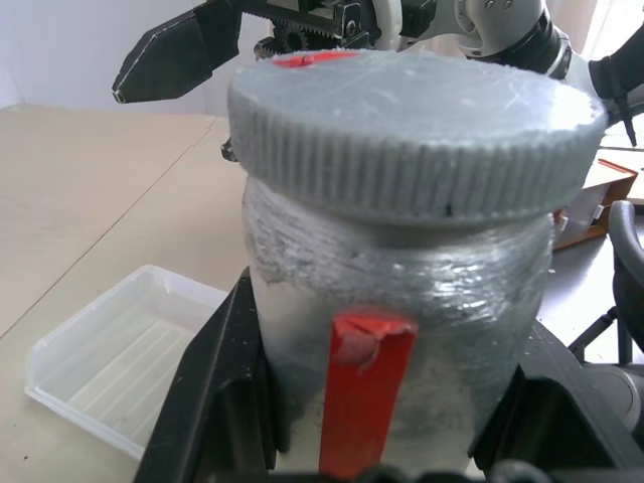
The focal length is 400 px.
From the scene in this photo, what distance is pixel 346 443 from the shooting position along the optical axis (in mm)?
61

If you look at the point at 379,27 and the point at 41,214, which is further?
the point at 41,214

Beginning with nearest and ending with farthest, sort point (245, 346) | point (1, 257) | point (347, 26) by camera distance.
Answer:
point (245, 346) < point (347, 26) < point (1, 257)

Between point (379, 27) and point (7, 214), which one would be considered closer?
point (379, 27)

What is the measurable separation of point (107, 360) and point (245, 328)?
0.248m

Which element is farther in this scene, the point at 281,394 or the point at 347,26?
the point at 347,26

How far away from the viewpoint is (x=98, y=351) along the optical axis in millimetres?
271

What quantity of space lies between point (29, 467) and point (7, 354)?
9.3 cm

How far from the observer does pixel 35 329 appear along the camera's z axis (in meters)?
0.287

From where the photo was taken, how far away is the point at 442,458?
65 millimetres

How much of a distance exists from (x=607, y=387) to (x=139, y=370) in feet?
1.333

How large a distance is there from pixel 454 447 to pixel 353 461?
0.055 ft

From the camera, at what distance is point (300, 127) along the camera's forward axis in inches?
2.02

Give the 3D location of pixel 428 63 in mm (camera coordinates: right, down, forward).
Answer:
(20, -33, 73)

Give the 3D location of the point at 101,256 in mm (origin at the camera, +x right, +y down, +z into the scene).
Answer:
(-205, 12, 365)

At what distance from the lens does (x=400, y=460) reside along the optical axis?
0.063 meters

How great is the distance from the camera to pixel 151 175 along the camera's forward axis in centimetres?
50.5

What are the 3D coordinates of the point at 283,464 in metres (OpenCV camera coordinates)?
(-0.007, 0.041, 0.073)

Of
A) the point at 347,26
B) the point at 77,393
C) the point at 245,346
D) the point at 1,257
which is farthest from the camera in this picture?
the point at 1,257

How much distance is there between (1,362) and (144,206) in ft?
0.716

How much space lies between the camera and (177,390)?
0.191 ft

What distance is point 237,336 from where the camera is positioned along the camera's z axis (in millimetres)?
65

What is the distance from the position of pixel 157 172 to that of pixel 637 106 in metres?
0.502
